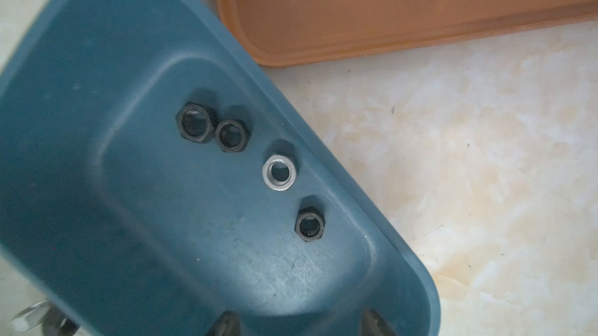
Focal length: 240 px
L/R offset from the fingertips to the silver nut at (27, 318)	left by 9.0 inches
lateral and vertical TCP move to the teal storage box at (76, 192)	left by 6.2 inches, then up by 0.3 inches
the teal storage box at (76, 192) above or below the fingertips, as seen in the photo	above
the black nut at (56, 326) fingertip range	9.1 inches
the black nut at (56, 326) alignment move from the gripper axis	left by 7.9 inches, then down by 3.9 inches
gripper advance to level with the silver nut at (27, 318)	2.5 inches
